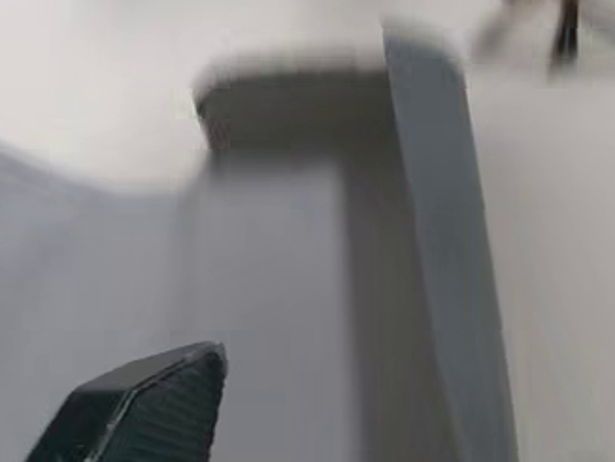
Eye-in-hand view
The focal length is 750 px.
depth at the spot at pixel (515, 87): 0.164 metres
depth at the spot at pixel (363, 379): 0.134 metres
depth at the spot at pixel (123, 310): 0.162 metres
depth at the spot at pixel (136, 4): 0.223 metres
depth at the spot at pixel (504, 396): 0.121 metres
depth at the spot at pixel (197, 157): 0.180 metres
